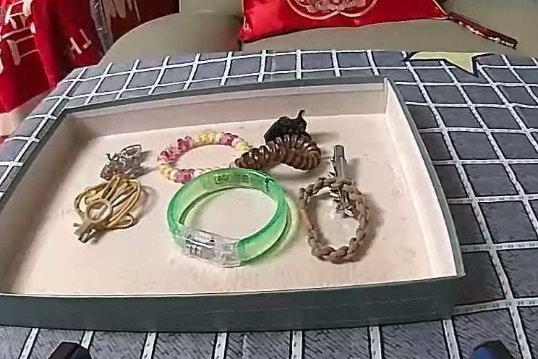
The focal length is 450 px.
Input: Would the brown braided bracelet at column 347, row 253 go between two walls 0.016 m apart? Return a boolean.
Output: false
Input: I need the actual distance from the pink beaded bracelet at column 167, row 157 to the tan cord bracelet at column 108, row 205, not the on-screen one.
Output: 0.063 m
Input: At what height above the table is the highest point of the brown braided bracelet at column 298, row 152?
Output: 0.021 m
